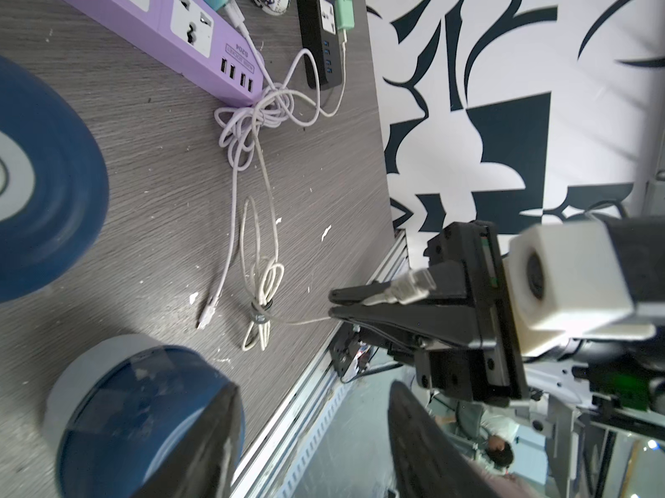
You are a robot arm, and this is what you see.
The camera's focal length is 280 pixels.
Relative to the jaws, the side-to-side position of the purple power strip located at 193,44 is 0.09 meters to the left.
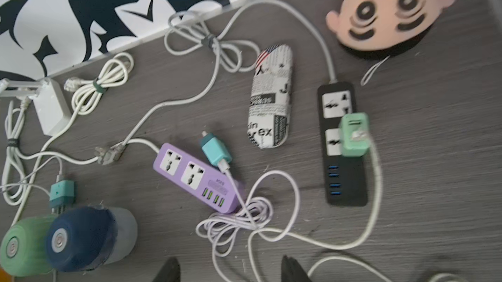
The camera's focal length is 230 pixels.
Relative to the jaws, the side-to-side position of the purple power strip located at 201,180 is 0.05 meters to the left.
